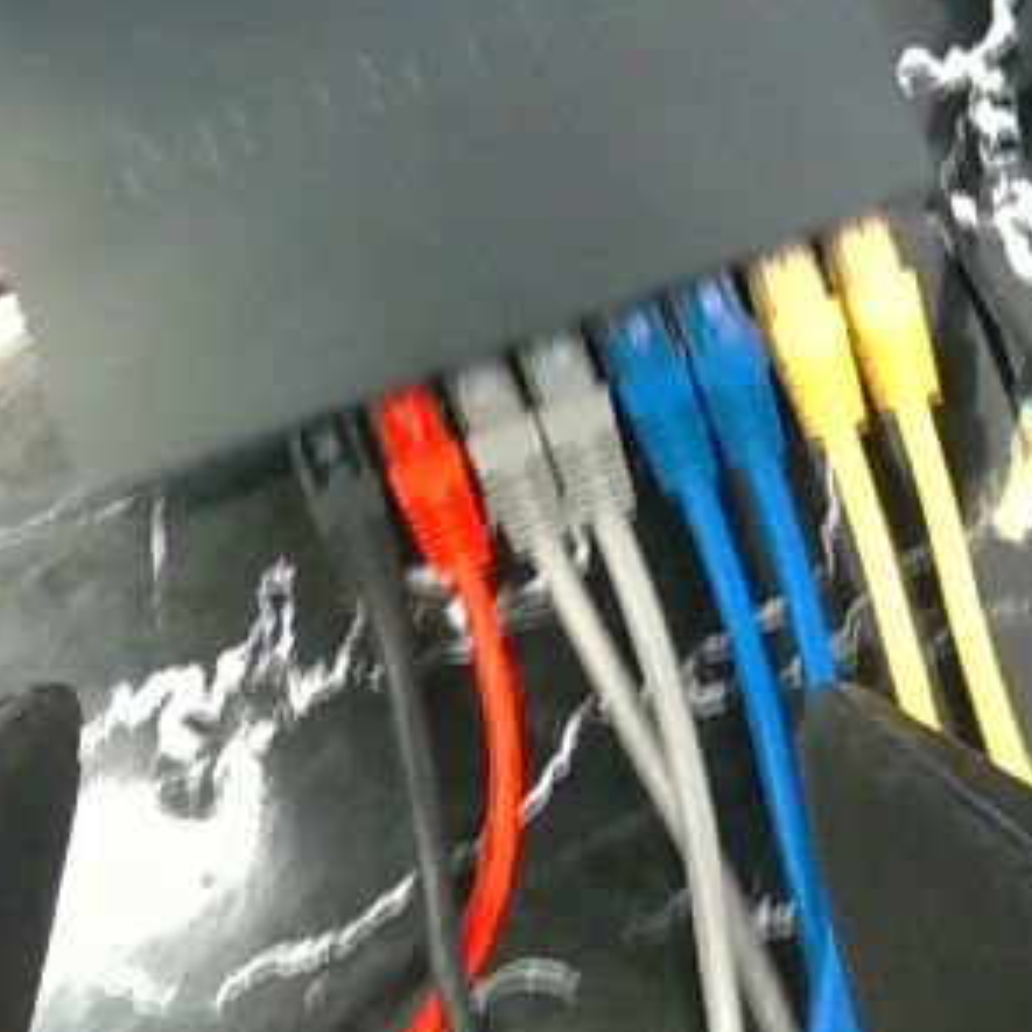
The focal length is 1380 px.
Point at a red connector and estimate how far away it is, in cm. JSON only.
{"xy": [428, 474], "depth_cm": 24.3}
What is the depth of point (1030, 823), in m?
0.101
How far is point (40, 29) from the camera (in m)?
0.230
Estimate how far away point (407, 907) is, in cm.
25.9
